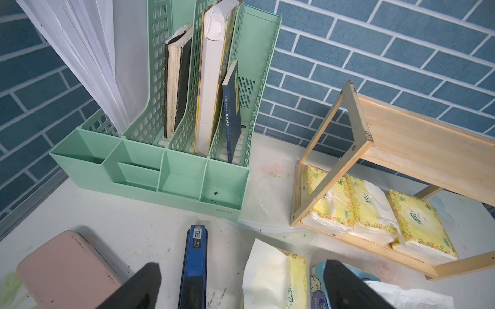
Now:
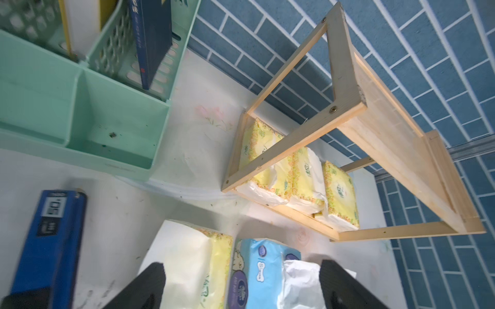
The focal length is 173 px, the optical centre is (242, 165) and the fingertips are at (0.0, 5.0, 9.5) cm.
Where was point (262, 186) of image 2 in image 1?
[324, 216]
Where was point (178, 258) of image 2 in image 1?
[266, 270]
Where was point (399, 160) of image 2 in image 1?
[434, 170]
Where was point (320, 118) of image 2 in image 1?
[348, 155]
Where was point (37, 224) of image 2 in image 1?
[191, 242]
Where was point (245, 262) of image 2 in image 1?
[321, 281]
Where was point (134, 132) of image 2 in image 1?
[227, 190]
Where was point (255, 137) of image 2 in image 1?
[310, 178]
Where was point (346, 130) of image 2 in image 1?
[368, 158]
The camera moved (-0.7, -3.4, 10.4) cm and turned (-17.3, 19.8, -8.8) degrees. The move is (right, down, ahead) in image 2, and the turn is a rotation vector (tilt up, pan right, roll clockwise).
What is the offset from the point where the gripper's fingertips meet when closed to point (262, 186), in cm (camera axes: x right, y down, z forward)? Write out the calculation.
Same point in image 1: (324, 216)
Lens distortion: small, but non-square pixels can throw off triangulation
Estimated depth ≈ 26.7 cm
Right of the camera ≈ 3.2 cm
Down from the camera ≈ 3.0 cm
From the fingertips = (right, down, depth) - fingertips = (3.2, 3.0, 26.7) - (0.0, 5.0, 9.5) = (3.2, -2.0, 17.2) cm
Is that point where the fingertips would close? no
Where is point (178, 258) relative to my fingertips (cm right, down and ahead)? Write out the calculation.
Same point in image 1: (266, 270)
Lens distortion: small
Without the rotation = (266, 270) rotated by (17.3, -19.8, 8.8) degrees = (195, 207)
Disparity in y = 207 - 258 = -51 px
Pixels from centre = 207 - 165 = 42 px
Depth = (focal length * move down - pixels from centre * move ahead) / disparity = (173 * (-3.4) - 42 * 10.4) / (-51) = (-588.2 - 436.8) / (-51) = -1025 / (-51) = 20.1 cm
Right of the camera ≈ -7.3 cm
Down from the camera ≈ 10.2 cm
From the fingertips = (right, down, depth) - fingertips = (-7.3, 10.2, 20.1) - (0.0, 5.0, 9.5) = (-7.3, 5.2, 10.6) cm
Is that point where the fingertips would close? no
